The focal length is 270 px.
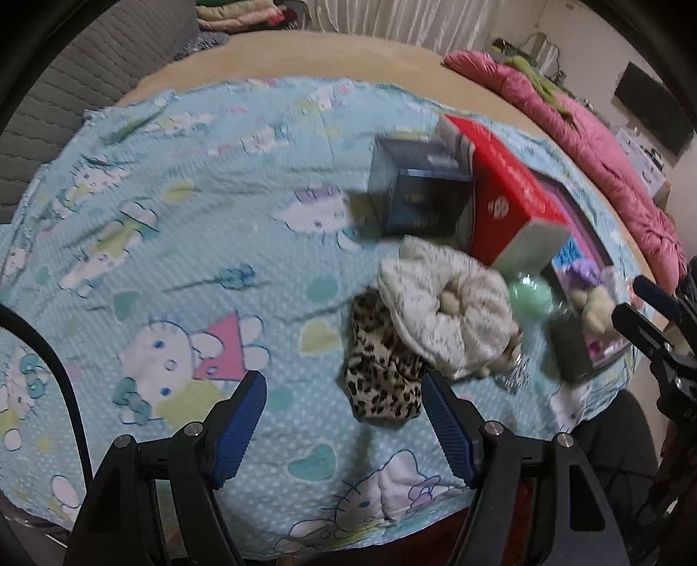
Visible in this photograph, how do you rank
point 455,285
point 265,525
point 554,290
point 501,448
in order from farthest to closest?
point 554,290, point 455,285, point 265,525, point 501,448

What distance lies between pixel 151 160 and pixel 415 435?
40.2cm

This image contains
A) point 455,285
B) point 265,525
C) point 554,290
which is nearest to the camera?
point 265,525

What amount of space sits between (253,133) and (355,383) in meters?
0.320

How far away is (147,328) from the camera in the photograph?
0.149 m

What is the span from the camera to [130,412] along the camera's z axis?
0.409 ft

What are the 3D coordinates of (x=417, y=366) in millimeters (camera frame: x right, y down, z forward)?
(42, 36, 149)

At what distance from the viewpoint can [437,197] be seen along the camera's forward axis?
0.673 ft

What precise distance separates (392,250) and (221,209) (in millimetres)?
158

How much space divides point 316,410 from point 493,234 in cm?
18.5

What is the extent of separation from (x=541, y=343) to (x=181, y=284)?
313 millimetres

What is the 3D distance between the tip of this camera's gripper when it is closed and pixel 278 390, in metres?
0.048

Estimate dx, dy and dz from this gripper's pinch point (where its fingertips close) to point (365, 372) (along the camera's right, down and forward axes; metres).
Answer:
(0.012, 0.006, 0.024)

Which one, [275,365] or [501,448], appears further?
[275,365]

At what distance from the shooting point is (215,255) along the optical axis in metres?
0.185

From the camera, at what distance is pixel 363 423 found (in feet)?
0.495

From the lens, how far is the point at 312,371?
0.161 metres

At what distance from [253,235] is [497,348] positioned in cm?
20.0

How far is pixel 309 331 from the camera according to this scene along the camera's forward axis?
17.4 cm

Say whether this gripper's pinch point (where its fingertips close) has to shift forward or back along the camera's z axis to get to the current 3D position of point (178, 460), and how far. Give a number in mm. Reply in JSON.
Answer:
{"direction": "back", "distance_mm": 74}

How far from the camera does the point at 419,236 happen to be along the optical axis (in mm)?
239

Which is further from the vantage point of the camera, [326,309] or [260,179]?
[260,179]

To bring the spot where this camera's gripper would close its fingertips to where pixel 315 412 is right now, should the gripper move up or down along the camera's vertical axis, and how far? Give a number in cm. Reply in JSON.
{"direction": "down", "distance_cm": 2.9}

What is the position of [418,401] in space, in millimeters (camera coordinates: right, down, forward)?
(42, 57, 145)

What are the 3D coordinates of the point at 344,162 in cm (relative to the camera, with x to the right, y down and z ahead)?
(-0.2, -16.3, 27.6)

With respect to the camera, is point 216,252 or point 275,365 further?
point 216,252

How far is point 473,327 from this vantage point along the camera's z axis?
0.157m
